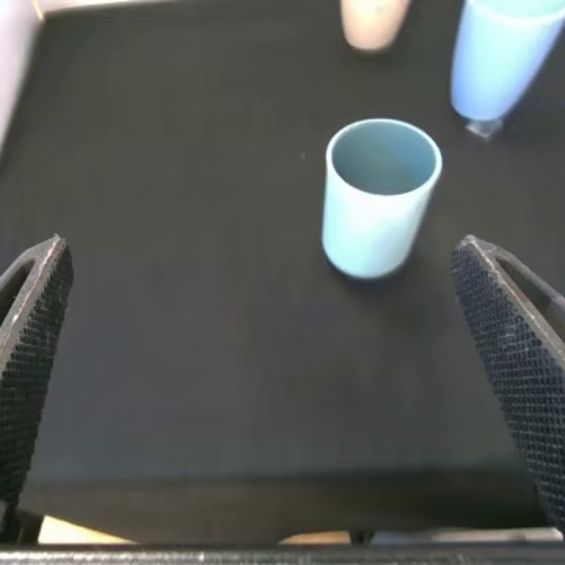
Query: The light blue cup at 503,58 or the teal-green cup at 379,198, which one's closer?
Result: teal-green cup
Query: The teal-green cup at 379,198 — how long is it? Measure in inches.
Result: 4.5
Query: Confirm or deny: the teal-green cup at 379,198 is wider than 4.1 inches.
Result: nope
